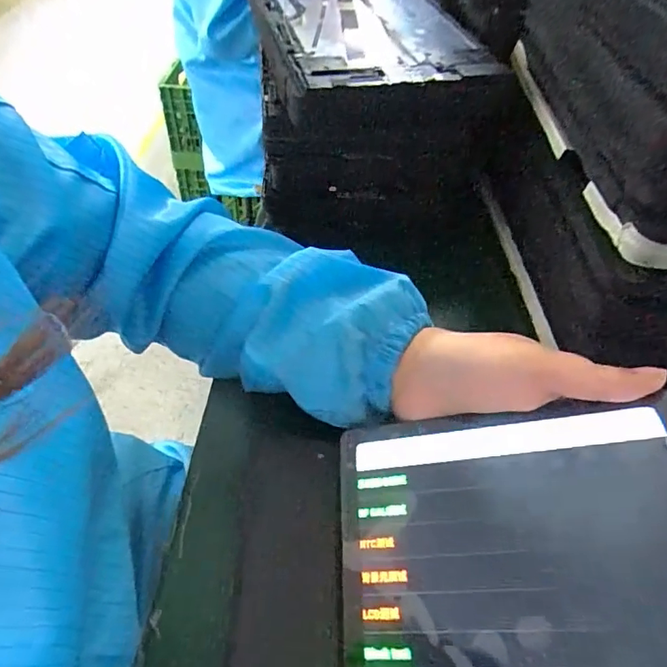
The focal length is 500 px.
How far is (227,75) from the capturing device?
31.37 inches

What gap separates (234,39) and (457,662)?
794 millimetres

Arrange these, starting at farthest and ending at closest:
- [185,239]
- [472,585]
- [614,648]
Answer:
[185,239] → [472,585] → [614,648]

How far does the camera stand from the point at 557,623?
0.197 m

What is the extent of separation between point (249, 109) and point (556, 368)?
2.586ft

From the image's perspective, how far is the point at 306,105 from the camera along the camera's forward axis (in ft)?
1.051

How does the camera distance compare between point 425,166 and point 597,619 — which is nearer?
point 597,619

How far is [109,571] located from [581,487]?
0.227m

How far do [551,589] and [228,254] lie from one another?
22.5 cm

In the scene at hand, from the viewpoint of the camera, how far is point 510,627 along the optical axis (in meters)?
0.200

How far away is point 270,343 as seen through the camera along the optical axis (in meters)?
0.263

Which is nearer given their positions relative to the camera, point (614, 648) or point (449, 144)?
point (614, 648)

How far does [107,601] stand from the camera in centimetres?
24.8

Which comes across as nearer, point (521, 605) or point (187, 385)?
point (521, 605)

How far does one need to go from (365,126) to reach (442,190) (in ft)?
0.295

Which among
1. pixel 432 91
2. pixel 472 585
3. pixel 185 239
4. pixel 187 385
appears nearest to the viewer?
pixel 472 585

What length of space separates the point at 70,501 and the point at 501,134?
13.70 inches

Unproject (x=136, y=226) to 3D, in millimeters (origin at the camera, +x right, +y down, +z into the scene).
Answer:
(-112, -61, 272)

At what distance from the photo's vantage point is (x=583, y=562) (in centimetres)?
20.6

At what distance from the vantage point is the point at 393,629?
212mm

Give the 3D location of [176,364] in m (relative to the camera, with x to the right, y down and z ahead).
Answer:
(-0.376, 0.071, 1.166)

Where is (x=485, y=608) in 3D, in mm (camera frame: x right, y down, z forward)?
(59, 107, 206)

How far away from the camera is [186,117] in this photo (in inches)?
47.51
